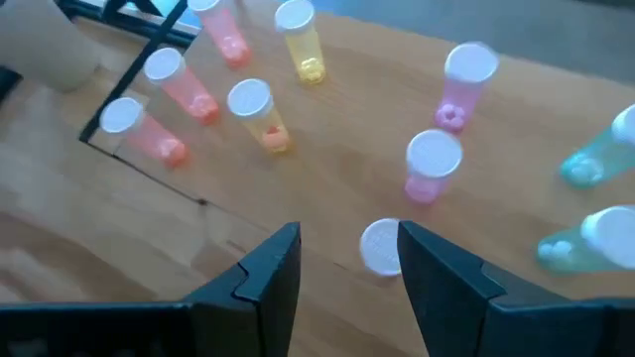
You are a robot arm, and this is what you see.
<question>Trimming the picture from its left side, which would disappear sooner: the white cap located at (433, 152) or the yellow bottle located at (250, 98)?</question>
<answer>the yellow bottle</answer>
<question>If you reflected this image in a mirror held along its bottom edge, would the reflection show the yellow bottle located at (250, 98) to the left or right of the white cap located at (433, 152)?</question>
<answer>left</answer>
